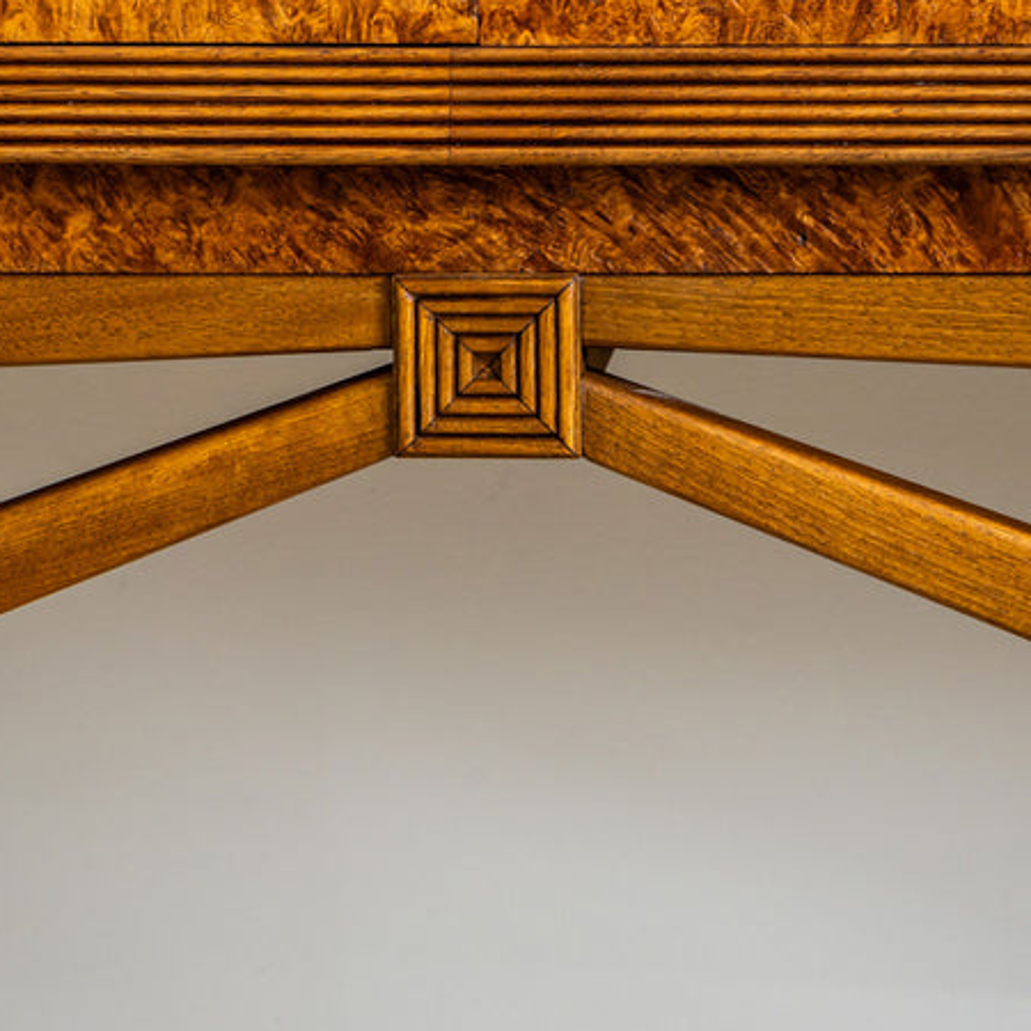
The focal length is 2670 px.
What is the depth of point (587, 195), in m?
0.937
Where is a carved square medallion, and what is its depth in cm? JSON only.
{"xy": [489, 367], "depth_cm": 93.9}
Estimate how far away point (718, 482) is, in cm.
94.7
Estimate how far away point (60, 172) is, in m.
0.941
